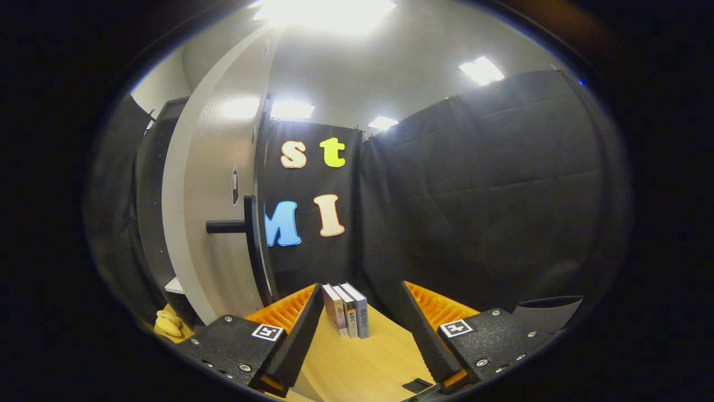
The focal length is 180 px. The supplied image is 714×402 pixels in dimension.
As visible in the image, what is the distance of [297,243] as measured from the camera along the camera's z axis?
1.29m

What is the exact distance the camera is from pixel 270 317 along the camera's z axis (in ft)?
0.27

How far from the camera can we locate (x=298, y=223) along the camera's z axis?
132.6cm

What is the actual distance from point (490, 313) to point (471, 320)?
0.01 m

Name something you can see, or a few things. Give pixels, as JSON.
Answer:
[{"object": "cabinet door", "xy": [223, 184]}, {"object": "dark bar handle", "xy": [234, 226]}, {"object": "pale shelf", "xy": [174, 285]}, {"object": "small yellow plush toy", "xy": [168, 322]}, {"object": "wooden table", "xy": [357, 363]}]

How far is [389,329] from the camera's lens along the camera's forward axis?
0.56 m

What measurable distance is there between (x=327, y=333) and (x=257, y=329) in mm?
669

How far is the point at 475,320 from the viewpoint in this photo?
63 millimetres

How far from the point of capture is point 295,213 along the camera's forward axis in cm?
133.2

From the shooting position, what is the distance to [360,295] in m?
0.55

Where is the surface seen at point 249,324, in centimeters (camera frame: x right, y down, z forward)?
(-6.1, 7.2, 6.4)

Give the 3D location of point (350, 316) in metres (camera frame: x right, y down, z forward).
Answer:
(-0.042, 0.416, 0.510)

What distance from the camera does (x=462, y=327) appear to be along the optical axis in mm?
61

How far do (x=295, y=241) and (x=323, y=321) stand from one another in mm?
793
